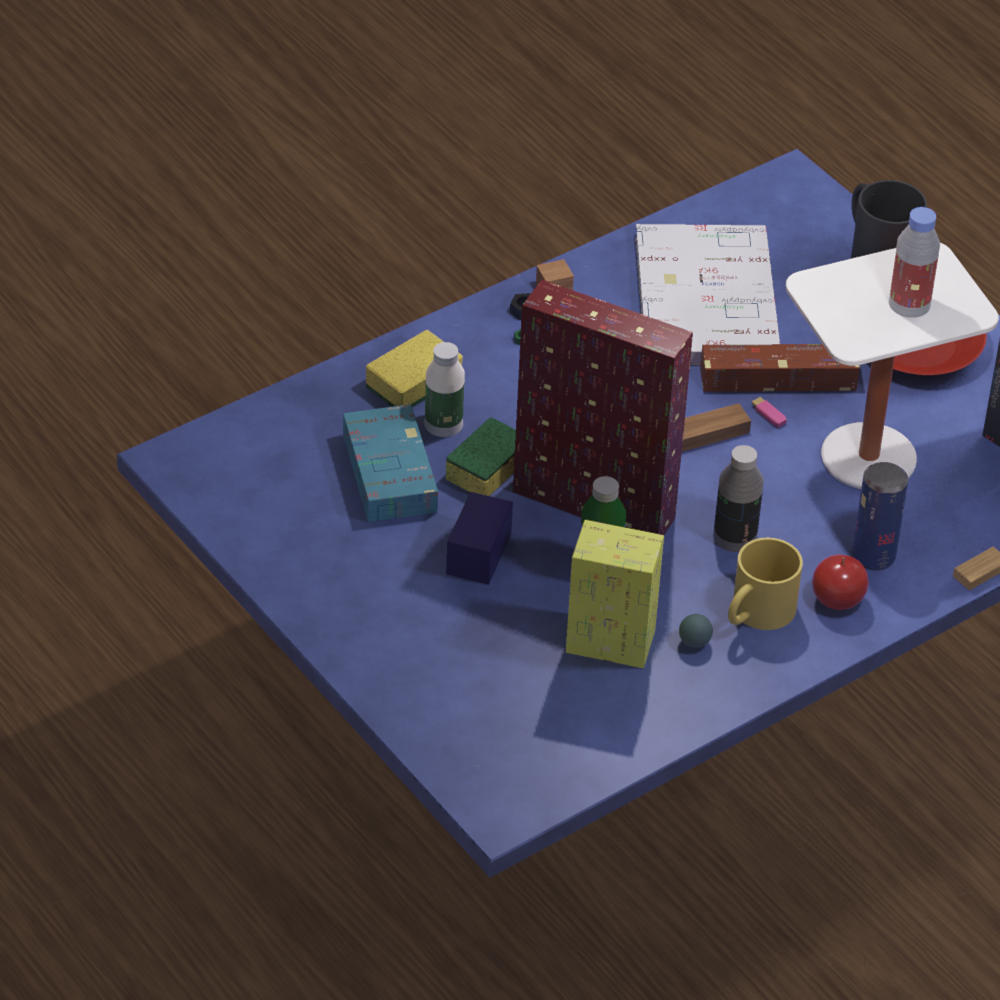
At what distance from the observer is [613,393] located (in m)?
4.048

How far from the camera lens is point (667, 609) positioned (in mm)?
4103

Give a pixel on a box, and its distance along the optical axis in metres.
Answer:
[600, 405], 4.070 metres

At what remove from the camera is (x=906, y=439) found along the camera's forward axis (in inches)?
169.90

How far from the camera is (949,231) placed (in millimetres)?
5604

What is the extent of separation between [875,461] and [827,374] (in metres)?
0.146

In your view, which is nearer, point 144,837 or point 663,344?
point 663,344

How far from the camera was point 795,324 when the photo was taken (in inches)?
176.20

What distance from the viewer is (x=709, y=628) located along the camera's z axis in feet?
13.253

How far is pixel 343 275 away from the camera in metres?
5.477

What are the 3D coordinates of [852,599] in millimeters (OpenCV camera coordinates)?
(414, 117, 4078)

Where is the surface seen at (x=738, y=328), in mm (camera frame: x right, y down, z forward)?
(304, -219, 4430)

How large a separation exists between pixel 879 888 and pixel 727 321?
2.611ft

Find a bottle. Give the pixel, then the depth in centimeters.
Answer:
[444, 392], 425.0 centimeters

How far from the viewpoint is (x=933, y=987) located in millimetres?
4506

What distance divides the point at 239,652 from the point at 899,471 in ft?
3.881

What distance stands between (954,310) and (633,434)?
40.9 centimetres

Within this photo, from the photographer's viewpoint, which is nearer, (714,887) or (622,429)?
(622,429)

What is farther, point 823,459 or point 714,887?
point 714,887
